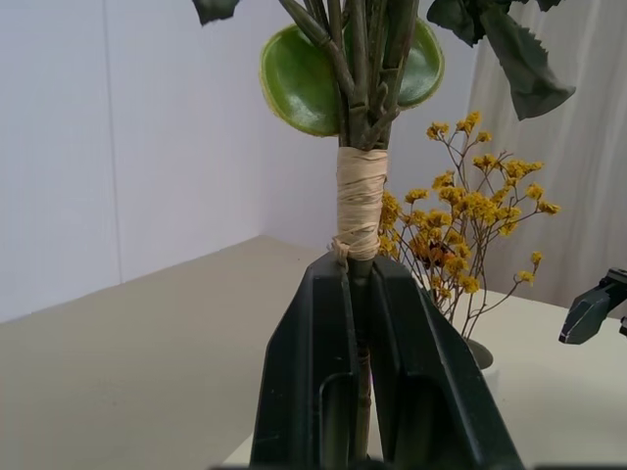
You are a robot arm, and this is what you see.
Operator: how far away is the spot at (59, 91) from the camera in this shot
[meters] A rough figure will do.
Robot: ~0.51 meters.
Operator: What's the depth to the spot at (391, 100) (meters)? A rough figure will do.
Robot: ~0.09 meters.
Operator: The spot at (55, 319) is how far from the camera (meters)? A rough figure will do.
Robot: ~0.54 meters.
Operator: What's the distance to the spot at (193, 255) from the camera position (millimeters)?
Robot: ~791 millimeters.
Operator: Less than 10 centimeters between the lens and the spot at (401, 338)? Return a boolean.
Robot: True
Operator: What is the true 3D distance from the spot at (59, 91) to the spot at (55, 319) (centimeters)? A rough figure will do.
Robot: ~32 centimeters.
